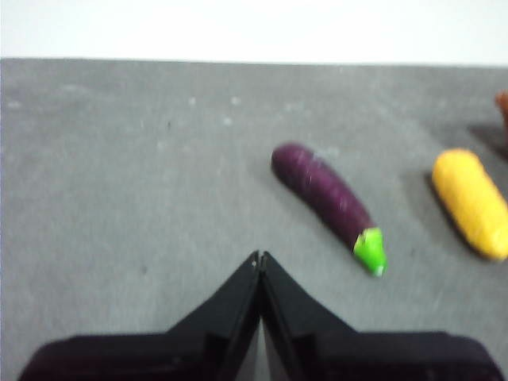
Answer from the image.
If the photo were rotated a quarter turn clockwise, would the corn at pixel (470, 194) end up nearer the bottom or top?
bottom
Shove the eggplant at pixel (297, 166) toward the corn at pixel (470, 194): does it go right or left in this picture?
right
